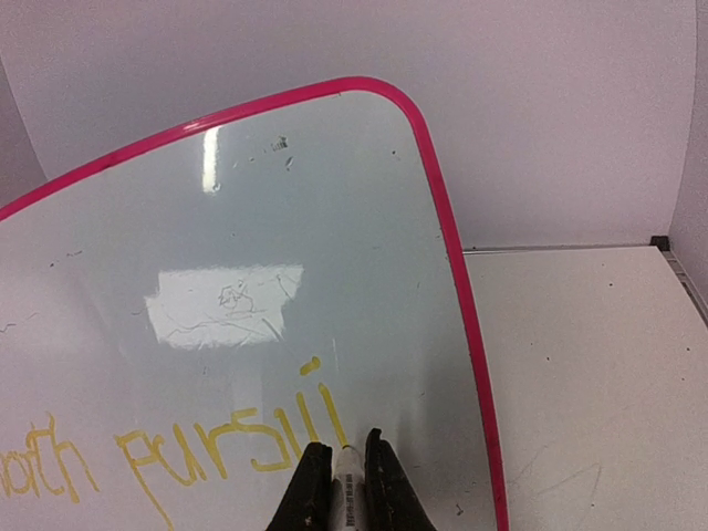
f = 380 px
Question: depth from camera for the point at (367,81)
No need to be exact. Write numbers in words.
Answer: thirteen centimetres

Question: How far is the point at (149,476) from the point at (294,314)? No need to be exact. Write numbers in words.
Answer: ten centimetres

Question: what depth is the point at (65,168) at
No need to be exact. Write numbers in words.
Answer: sixty-five centimetres

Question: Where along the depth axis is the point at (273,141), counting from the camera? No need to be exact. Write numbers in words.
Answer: thirteen centimetres

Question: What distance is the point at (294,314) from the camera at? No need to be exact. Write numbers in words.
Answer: thirteen centimetres

